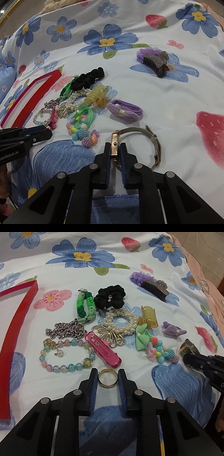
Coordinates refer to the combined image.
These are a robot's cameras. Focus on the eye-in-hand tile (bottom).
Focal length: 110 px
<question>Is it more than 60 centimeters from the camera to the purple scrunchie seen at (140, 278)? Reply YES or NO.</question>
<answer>NO</answer>
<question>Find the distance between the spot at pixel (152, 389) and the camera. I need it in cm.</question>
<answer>roughly 10.2 centimeters</answer>
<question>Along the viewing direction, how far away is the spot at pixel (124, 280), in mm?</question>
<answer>roughly 288 millimeters</answer>
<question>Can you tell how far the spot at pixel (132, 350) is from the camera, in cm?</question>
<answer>roughly 15.3 centimeters</answer>
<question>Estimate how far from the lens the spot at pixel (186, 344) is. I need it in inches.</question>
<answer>roughly 6.4 inches</answer>
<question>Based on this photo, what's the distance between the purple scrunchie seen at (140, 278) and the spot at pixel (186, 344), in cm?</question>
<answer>roughly 23.8 centimeters</answer>
